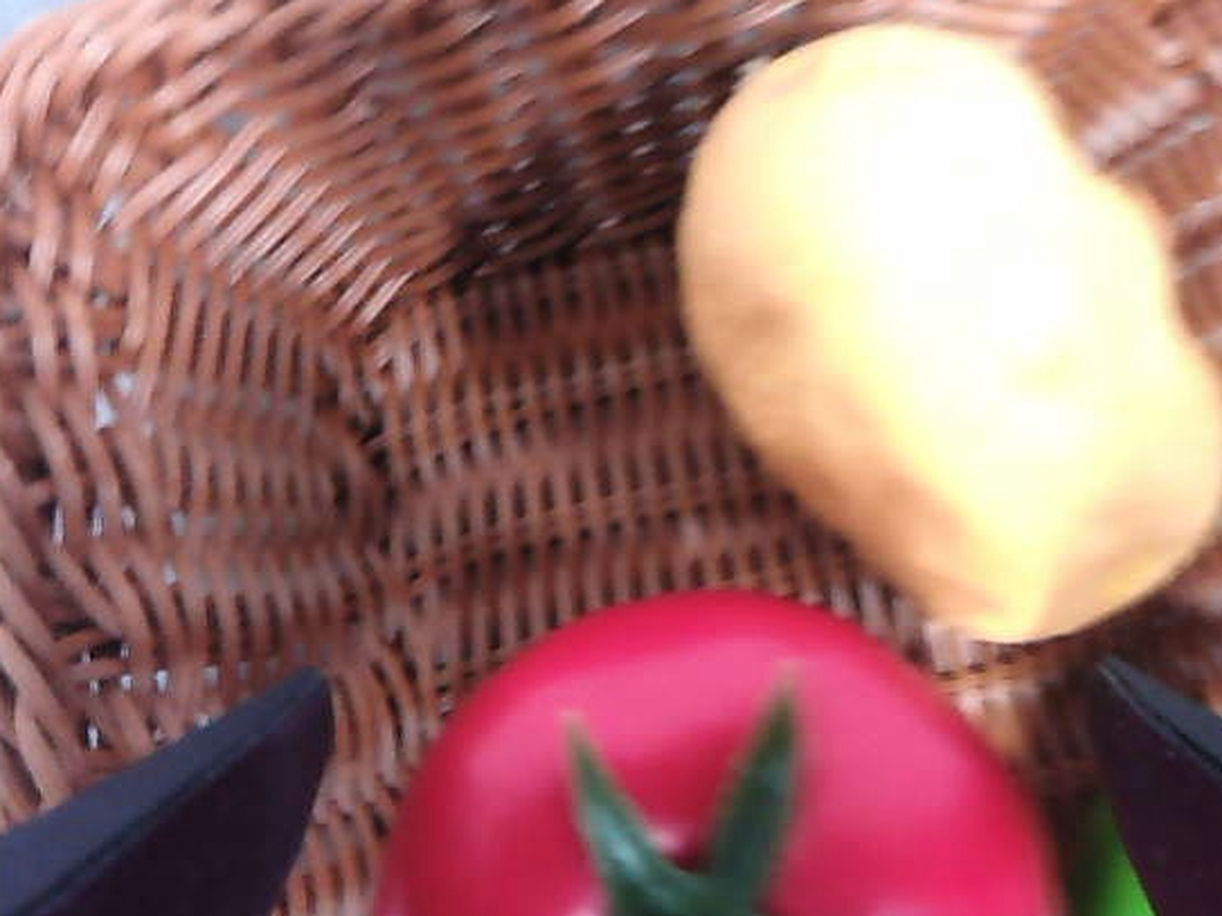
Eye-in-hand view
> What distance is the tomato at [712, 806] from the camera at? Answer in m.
0.114
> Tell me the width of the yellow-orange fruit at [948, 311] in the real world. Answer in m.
0.064
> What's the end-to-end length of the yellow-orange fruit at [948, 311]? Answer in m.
0.093
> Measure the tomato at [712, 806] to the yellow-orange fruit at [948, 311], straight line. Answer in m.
0.068
